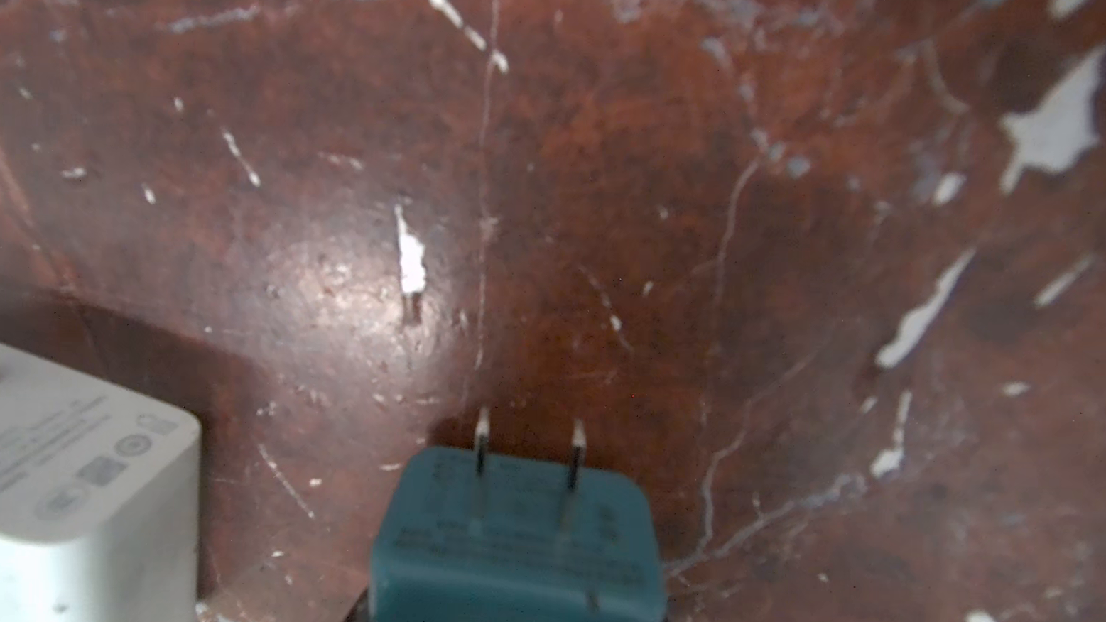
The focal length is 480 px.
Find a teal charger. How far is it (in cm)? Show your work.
Pixel: (517, 592)
Edge pixels: (371, 580), (662, 580)
Size in pixels = 662 − 371 = 291 px
Physical size ≈ 4.0 cm
Distance from the camera = focal length × physical size ÷ size in pixels = 480 × 4.0 ÷ 291 = 6.6 cm
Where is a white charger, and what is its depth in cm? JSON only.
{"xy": [15, 476], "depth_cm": 7.2}
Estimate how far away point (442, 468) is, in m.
0.078
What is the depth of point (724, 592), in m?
0.092
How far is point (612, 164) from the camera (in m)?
0.066
